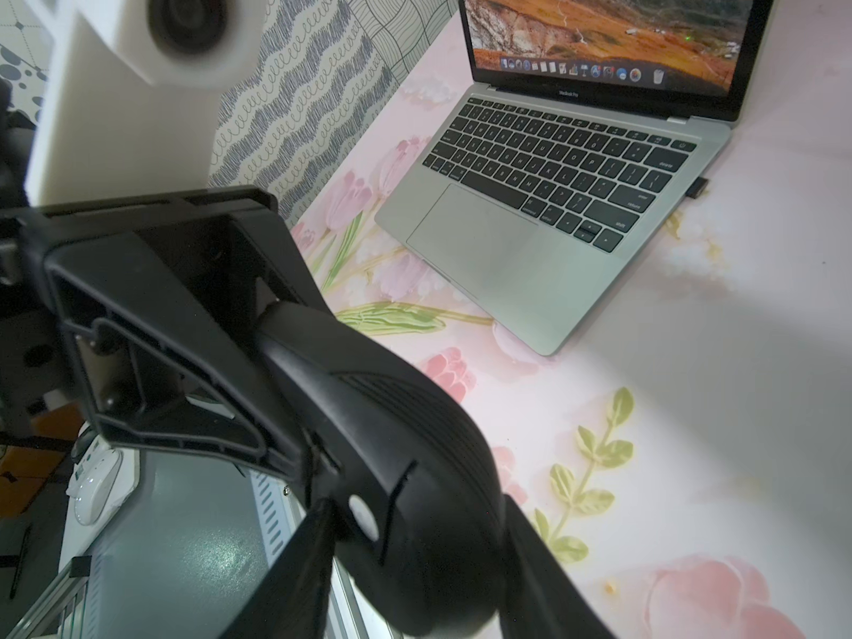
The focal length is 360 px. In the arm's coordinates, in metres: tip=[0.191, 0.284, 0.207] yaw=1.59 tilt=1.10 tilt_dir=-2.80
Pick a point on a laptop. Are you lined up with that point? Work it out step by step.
Laptop: at (590, 123)
Where the gripper would land if it went straight down: (411, 516)
Gap right in the picture ~ 0.090 m
Gap up in the picture ~ 0.314 m
Picture right, in the arm's axes = (cos(yaw), sin(yaw)) = (cos(1.59), sin(1.59)) = (-0.019, 1.000)
Picture up, in the arm's axes = (-sin(yaw), cos(yaw)) = (-1.000, -0.019)
Move = gap right * picture right + gap up * picture up = 0.090 * (-0.019, 1.000) + 0.314 * (-1.000, -0.019) = (-0.316, 0.084) m
Goal = tip + move = (0.191, 0.284) + (-0.316, 0.084) = (-0.125, 0.368) m
Distance to move = sqrt((-0.316)**2 + 0.084**2) = 0.327 m
Lined up (within 0.02 m)? 0.327 >= 0.02, so no
